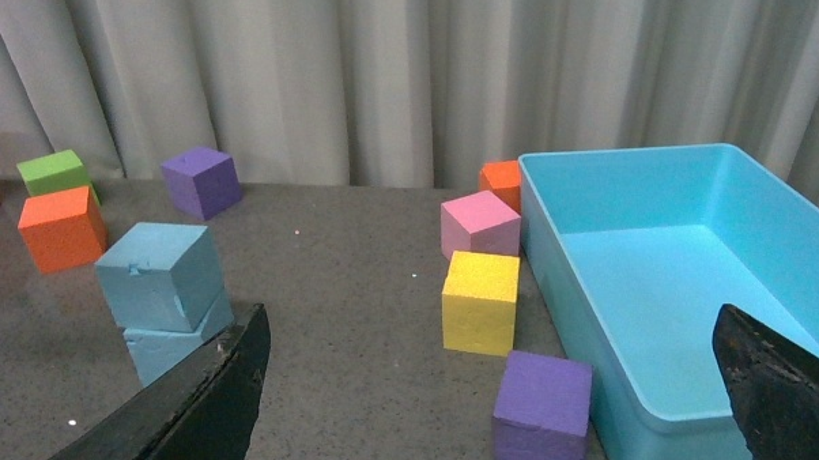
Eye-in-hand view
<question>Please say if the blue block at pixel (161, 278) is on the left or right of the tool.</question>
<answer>left</answer>
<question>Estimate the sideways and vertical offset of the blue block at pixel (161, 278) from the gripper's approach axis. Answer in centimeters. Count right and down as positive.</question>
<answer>[-19.8, 16.4]</answer>
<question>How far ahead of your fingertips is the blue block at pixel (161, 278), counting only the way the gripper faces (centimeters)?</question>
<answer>21.7</answer>
